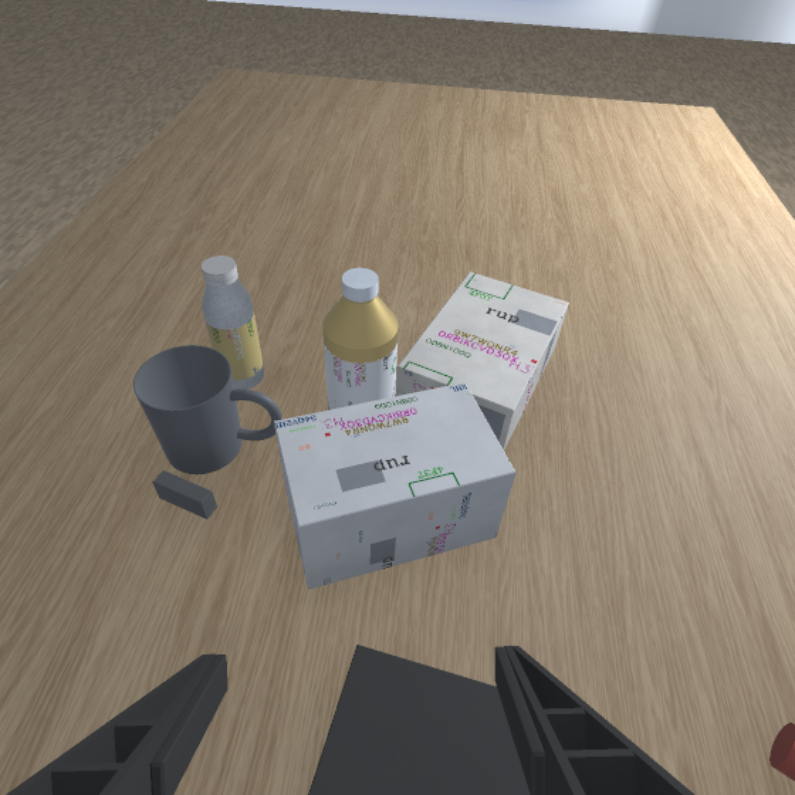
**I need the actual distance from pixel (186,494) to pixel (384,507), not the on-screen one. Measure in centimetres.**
18.3 cm.

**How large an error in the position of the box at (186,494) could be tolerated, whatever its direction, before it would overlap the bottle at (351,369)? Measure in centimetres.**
13.6 cm.

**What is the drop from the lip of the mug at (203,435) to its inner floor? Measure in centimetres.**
8.8 cm.

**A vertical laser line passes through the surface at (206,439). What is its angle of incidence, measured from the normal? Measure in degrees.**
87 deg.

